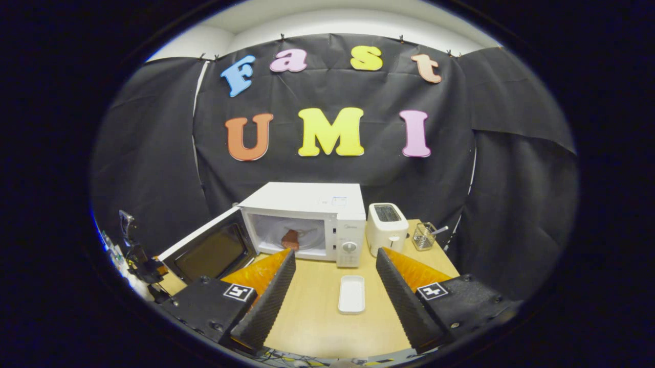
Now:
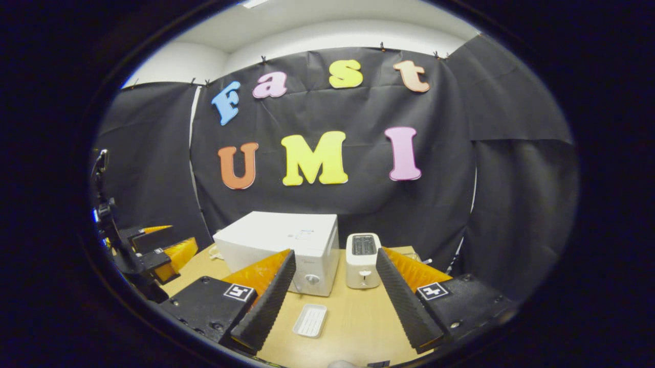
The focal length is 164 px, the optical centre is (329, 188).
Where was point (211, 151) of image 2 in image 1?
[217, 122]
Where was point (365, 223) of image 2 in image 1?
[378, 194]
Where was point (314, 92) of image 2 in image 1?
[334, 70]
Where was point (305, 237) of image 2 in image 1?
[340, 203]
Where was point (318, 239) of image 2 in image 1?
[353, 205]
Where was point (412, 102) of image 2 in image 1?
[425, 90]
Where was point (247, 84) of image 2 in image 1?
[263, 58]
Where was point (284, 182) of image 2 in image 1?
[300, 152]
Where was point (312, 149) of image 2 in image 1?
[330, 122]
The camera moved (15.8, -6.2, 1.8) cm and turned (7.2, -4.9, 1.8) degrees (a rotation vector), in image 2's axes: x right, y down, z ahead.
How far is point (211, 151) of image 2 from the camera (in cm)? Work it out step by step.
Match in image 1: (217, 122)
Lens distortion: too large to triangulate
Estimated depth ≈ 91.2 cm
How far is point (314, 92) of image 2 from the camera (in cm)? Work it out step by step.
Match in image 1: (334, 70)
Lens distortion: too large to triangulate
Estimated depth ≈ 77.7 cm
